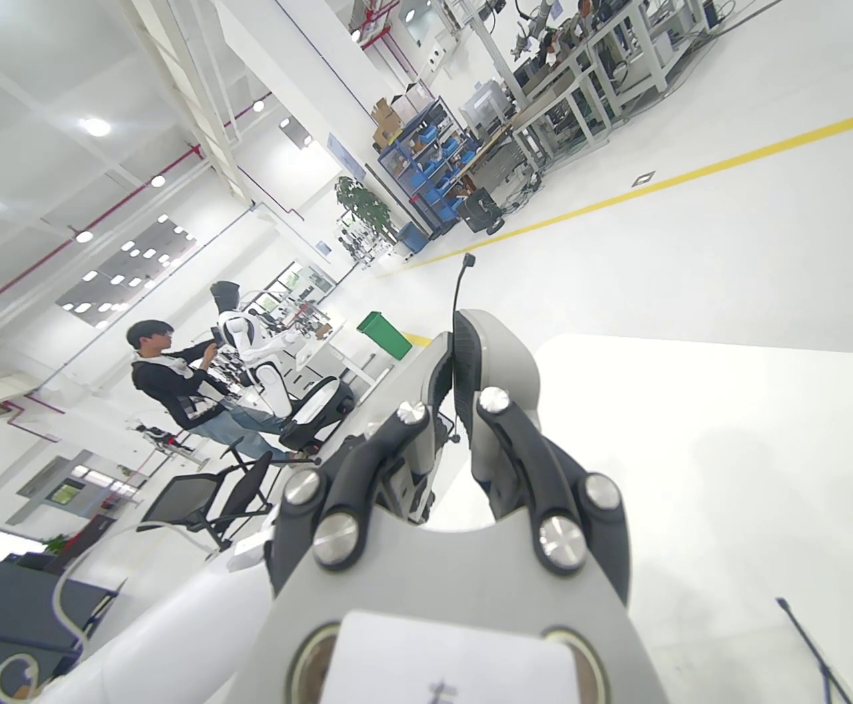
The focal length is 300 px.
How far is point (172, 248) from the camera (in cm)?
587.5
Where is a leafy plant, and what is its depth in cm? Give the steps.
Location: (354, 197)
Edges: (338, 181), (394, 232)
Size in the image = sqrt((394 - 338)**2 + (232 - 181)**2) = 76 px
Actual size ~ 131.0 cm
Distance from the camera = focal length * actual size / size in the image = 300 * 131.0 / 76 = 517.1 cm
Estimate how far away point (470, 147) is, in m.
4.334
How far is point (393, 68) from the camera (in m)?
6.046
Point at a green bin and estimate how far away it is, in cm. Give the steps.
Location: (374, 326)
Edges: (365, 318), (404, 354)
Size in the image = sqrt((404 - 365)**2 + (354 - 318)**2) = 53 px
Actual size ~ 48.5 cm
Distance from the camera = focal length * actual size / size in the image = 300 * 48.5 / 53 = 274.5 cm
